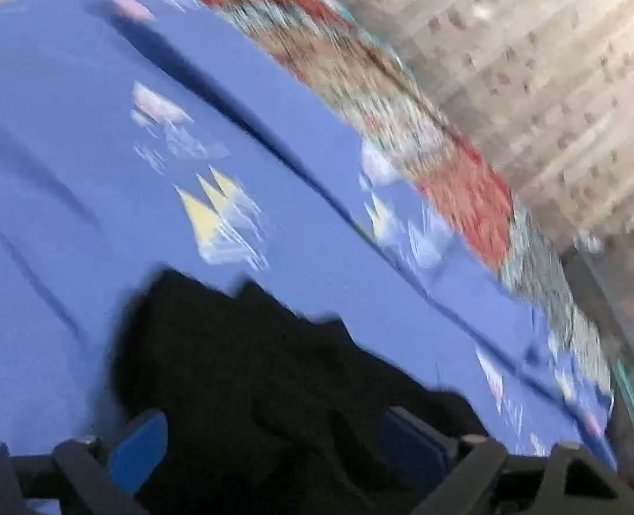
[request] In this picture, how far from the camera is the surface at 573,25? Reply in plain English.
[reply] The camera is separated from the surface at 573,25 by 103.7 cm.
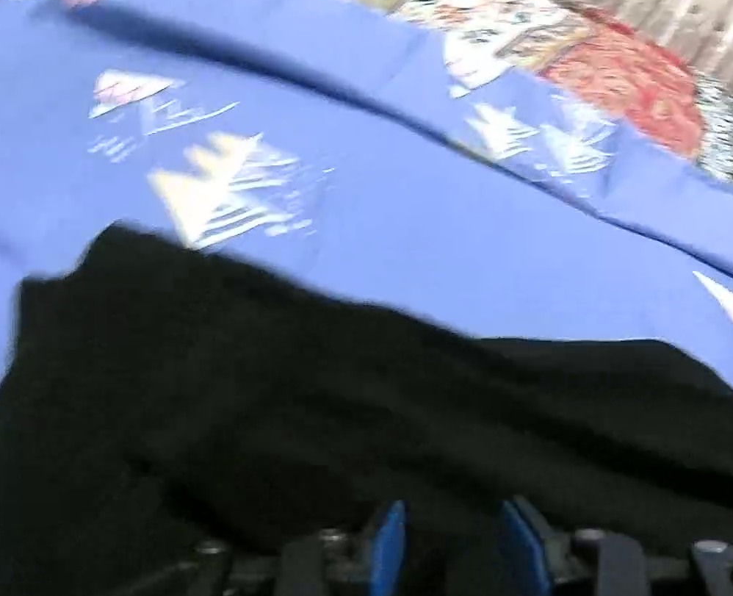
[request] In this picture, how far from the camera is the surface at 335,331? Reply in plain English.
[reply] The camera is separated from the surface at 335,331 by 22.2 cm.
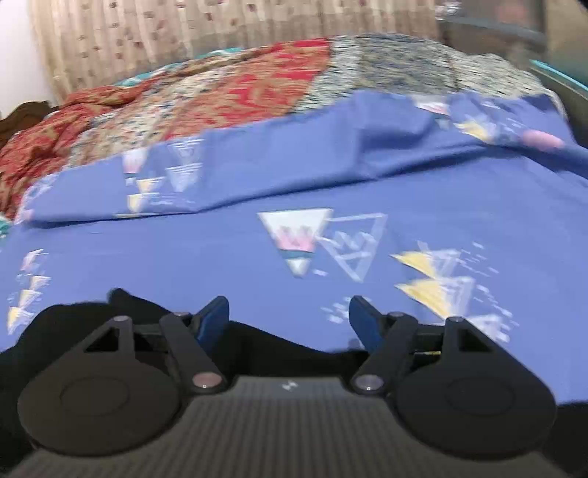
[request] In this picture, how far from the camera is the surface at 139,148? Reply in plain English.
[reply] The camera is separated from the surface at 139,148 by 45.0 cm.
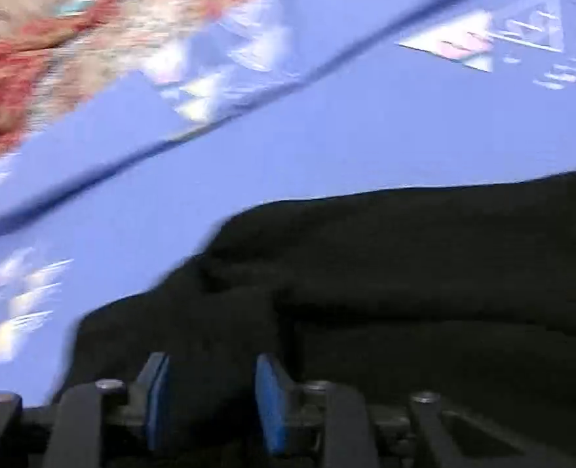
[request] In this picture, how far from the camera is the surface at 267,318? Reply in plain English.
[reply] The camera is separated from the surface at 267,318 by 19.3 cm.
